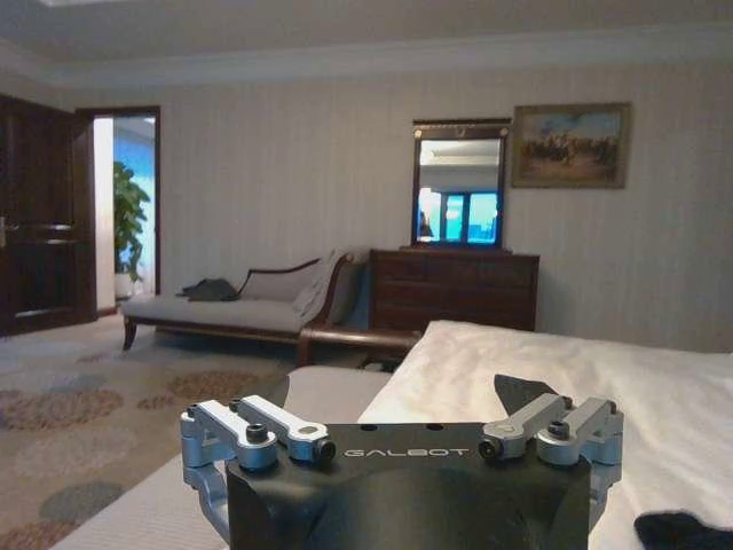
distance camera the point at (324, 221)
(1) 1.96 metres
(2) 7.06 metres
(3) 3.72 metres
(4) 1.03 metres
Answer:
(3)
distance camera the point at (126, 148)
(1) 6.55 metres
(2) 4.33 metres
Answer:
(2)
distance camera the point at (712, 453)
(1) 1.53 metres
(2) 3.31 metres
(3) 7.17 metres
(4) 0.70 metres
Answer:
(4)
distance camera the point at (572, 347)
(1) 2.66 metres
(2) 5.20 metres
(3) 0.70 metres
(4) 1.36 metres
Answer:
(4)
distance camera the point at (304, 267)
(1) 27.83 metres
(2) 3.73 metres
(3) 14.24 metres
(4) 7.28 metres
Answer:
(2)
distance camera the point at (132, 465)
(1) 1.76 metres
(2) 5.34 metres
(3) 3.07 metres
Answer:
(1)
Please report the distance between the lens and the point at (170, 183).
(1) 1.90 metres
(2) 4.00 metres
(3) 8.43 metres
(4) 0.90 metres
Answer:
(2)
